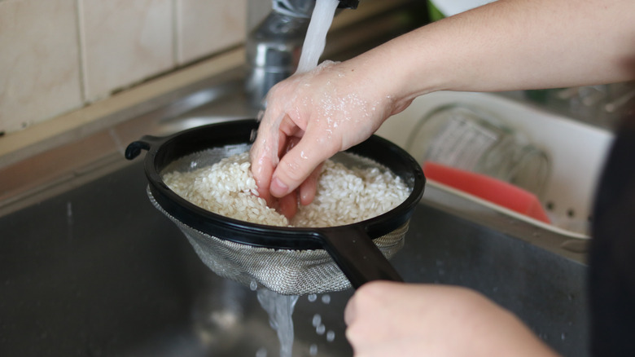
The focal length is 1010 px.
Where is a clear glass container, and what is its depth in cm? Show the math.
Position in the image: (479, 147)
Opposite edges: (415, 125), (549, 171)
Size in pixels = √((549 − 415)² + (171 − 125)²) = 142 px
Real size ≈ 14.7 cm
Depth = focal length × real size / size in pixels = 1010 × 14.7 / 142 = 104.6 cm
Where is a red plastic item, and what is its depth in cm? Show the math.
Position in the image: (487, 189)
Opposite edges: (423, 165), (550, 222)
Size in pixels = √((550 − 423)² + (222 − 165)²) = 139 px
Real size ≈ 13.1 cm
Depth = focal length × real size / size in pixels = 1010 × 13.1 / 139 = 95.2 cm
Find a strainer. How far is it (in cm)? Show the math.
Position in the image: (279, 244)
Opposite edges: (125, 156), (396, 251)
Size in pixels = √((396 − 125)² + (251 − 156)²) = 287 px
Real size ≈ 20.1 cm
Depth = focal length × real size / size in pixels = 1010 × 20.1 / 287 = 70.7 cm
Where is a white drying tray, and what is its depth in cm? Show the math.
Position in the image: (543, 134)
Opposite edges: (414, 99), (597, 181)
Size in pixels = √((597 − 414)² + (181 − 99)²) = 201 px
Real size ≈ 20.8 cm
Depth = focal length × real size / size in pixels = 1010 × 20.8 / 201 = 104.5 cm
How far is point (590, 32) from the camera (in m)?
0.694
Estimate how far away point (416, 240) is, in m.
0.893
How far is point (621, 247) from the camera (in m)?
0.510
